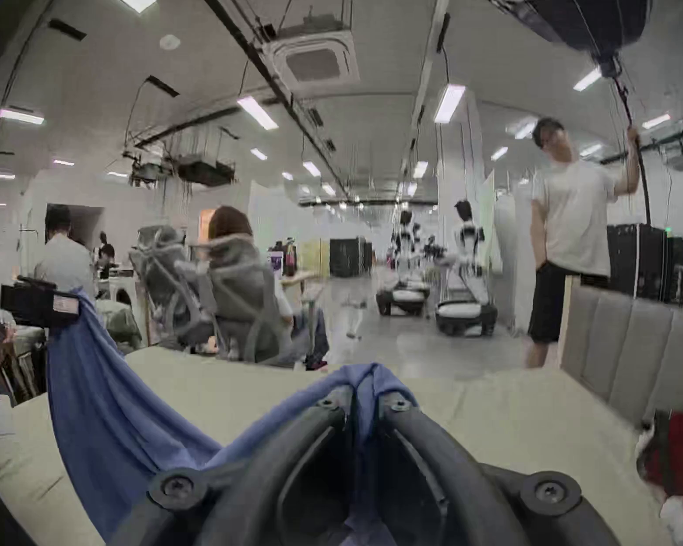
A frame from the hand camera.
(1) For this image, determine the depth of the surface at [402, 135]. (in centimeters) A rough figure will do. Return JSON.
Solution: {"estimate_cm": 608}
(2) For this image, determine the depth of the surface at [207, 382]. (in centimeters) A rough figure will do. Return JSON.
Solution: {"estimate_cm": 79}
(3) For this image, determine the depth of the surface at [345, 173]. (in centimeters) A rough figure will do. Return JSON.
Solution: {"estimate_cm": 718}
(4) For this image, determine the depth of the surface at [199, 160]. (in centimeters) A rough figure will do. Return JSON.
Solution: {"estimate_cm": 522}
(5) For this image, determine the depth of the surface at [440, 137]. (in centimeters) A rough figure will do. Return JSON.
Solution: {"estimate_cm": 492}
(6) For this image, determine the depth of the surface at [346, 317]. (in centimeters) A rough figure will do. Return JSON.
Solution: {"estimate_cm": 344}
